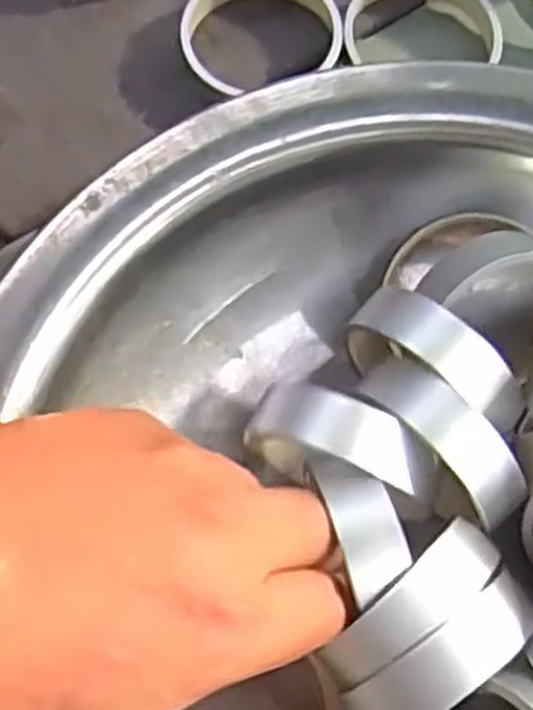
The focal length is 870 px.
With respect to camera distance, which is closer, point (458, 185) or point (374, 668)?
point (374, 668)

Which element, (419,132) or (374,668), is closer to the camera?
(374,668)

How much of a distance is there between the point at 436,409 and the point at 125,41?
0.21 meters

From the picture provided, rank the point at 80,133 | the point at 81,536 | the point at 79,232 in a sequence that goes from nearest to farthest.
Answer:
the point at 81,536, the point at 79,232, the point at 80,133

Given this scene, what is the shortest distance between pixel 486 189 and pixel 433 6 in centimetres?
11.3

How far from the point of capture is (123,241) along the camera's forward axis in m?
0.29

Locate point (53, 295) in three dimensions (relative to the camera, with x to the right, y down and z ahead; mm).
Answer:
(-67, -19, 281)

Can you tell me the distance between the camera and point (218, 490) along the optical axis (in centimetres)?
22.5

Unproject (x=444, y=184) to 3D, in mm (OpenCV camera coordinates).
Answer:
(64, -61, 309)

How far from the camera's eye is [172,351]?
31.2cm

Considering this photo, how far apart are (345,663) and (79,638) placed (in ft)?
0.28

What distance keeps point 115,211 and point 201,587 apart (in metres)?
0.13

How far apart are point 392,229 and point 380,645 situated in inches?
5.74

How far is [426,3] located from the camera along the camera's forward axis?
374 millimetres

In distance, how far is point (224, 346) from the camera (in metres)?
0.32

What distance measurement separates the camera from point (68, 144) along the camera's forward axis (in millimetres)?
362

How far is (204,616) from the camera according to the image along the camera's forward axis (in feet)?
0.68

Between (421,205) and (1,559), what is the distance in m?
0.19

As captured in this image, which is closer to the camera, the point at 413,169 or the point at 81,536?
the point at 81,536

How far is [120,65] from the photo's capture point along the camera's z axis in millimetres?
369

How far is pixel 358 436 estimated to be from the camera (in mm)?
274

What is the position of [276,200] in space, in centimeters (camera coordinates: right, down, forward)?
(0.4, -5.4, 30.6)

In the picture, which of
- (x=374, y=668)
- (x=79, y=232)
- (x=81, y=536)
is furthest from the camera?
(x=79, y=232)
